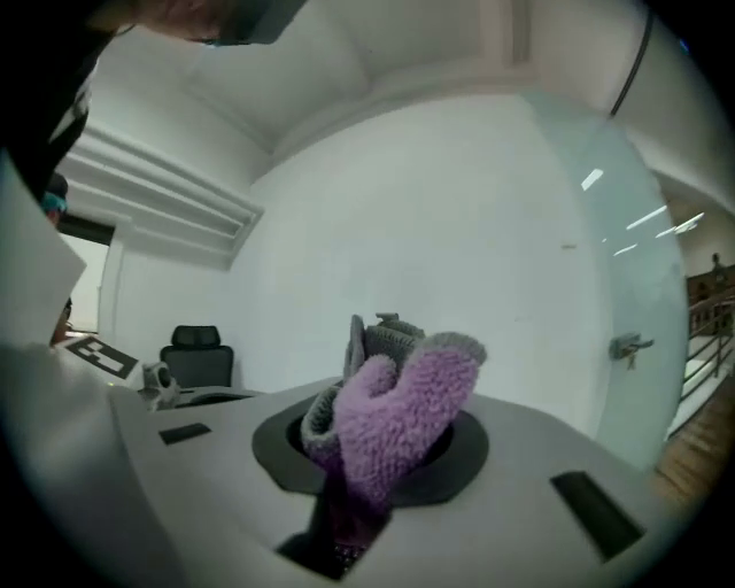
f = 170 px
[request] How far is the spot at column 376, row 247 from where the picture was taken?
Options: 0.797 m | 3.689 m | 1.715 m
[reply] 0.797 m
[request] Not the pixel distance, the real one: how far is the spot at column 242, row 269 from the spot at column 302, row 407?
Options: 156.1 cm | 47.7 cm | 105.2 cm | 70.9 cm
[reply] 156.1 cm
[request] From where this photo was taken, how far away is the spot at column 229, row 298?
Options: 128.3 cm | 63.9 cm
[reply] 128.3 cm
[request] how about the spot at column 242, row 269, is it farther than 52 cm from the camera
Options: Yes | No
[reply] Yes
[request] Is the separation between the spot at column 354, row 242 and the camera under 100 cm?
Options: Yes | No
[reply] Yes
